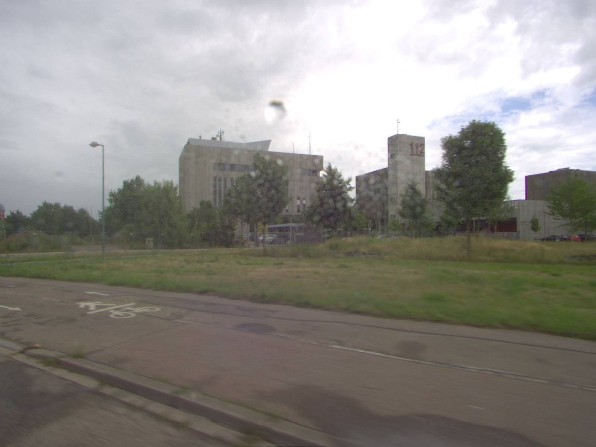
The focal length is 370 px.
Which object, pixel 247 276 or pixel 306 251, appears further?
pixel 306 251

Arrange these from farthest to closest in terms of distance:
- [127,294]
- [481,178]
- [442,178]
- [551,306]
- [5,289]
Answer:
[442,178], [481,178], [5,289], [127,294], [551,306]

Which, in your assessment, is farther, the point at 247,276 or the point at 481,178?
the point at 481,178

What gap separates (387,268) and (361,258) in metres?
5.66

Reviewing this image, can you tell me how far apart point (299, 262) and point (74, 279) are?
35.2 feet

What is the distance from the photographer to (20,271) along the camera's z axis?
41.7 ft

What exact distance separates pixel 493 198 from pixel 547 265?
3943 mm

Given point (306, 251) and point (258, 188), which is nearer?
point (306, 251)

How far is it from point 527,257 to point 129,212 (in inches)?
1104

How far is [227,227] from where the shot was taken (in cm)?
4706

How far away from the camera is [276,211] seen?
2525 centimetres

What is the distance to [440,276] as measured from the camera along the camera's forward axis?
12.0m

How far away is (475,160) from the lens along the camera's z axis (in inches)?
725

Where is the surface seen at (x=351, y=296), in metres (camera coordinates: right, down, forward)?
(1.09, 1.43, 7.49)

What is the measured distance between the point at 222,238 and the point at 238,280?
122 ft

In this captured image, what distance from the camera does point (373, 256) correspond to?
22326mm

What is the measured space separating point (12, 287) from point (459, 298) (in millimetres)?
11402

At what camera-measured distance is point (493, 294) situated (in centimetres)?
852

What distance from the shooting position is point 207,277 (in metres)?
11.1

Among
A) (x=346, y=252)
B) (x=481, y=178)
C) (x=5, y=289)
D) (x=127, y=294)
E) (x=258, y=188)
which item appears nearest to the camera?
(x=127, y=294)

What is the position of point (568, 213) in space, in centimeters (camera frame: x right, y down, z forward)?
(2442, -87, 3413)

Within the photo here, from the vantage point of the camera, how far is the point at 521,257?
61.3 feet

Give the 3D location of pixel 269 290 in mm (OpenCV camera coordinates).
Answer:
(-633, 1430, 8060)
